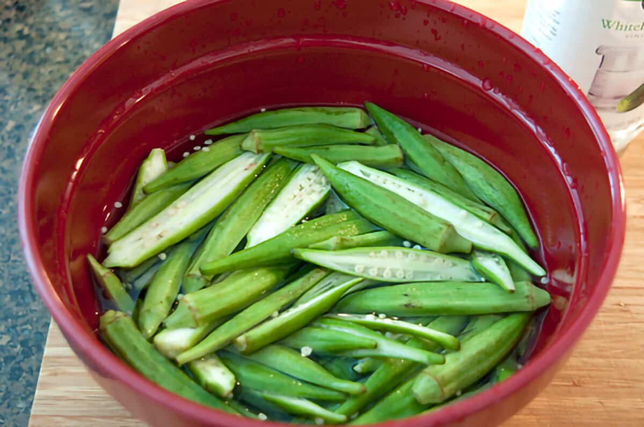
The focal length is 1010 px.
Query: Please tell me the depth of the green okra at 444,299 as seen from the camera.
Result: 0.429 m, roughly.
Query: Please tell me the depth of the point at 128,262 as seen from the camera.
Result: 0.448 m, roughly.
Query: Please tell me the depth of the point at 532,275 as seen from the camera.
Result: 0.451 m, roughly.
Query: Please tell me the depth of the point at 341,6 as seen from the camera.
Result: 0.474 m, roughly.
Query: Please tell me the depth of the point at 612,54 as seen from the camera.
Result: 0.466 m, roughly.
